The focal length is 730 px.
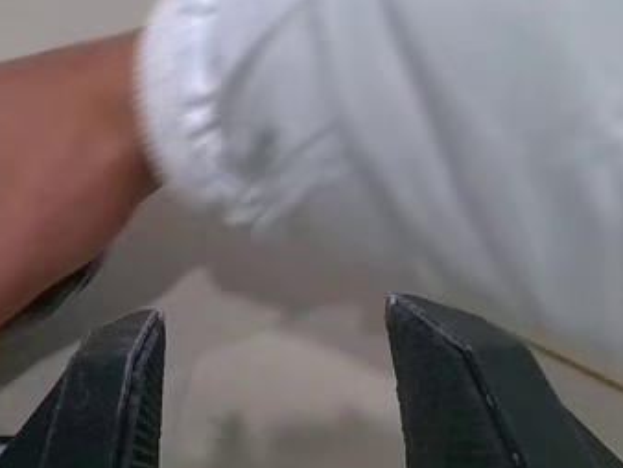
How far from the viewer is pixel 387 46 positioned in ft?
0.440

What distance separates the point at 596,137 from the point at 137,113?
105mm

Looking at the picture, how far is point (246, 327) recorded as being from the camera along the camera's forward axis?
0.832 ft

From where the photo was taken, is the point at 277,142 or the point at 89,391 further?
the point at 277,142

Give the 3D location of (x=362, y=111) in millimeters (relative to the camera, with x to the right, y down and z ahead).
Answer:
(9, -23, 140)

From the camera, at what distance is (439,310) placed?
9.3 centimetres

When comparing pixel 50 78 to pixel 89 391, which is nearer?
pixel 89 391

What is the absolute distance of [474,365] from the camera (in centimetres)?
7.7

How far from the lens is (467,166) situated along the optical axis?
0.137 metres

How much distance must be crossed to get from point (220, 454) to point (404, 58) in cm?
13.2

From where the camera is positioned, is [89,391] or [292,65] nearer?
[89,391]

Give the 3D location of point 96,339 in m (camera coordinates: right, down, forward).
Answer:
(-0.025, 0.013, 0.084)

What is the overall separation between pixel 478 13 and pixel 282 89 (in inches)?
1.55

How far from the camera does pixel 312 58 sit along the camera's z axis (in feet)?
0.463

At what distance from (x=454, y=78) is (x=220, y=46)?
50mm

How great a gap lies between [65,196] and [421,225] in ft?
0.290

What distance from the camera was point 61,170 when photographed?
6.99 inches

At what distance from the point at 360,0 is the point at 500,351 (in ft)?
0.252

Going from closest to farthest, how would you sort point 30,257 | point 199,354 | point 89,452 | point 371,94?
point 89,452 < point 371,94 < point 30,257 < point 199,354

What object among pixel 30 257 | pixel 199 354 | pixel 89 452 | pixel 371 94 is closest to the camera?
pixel 89 452

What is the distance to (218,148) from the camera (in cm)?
16.4

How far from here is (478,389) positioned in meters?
0.075

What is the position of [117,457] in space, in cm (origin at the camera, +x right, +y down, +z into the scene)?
(-1.8, 2.1, 6.5)
